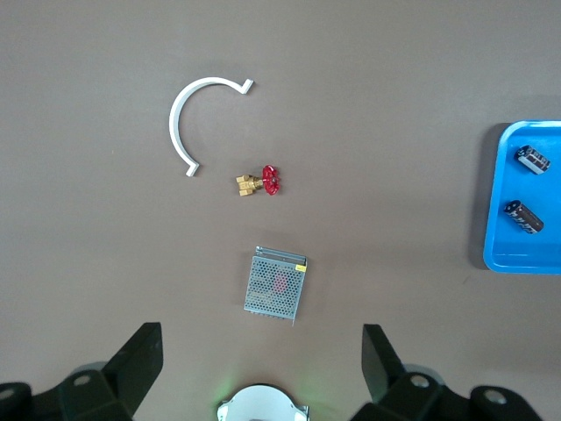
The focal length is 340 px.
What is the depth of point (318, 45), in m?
0.571
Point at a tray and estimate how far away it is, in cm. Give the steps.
Pixel: (504, 250)
Edge pixels: (521, 121), (521, 273)
Apparent size = 273 - 121 = 152 px
Physical size ~ 26.2 cm
Distance = focal length * physical size / apparent size = 340 * 26.2 / 152 = 58.6 cm
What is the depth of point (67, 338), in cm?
71.8
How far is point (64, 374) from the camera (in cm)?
73.8
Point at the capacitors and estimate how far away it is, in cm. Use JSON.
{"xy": [533, 159], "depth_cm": 54.9}
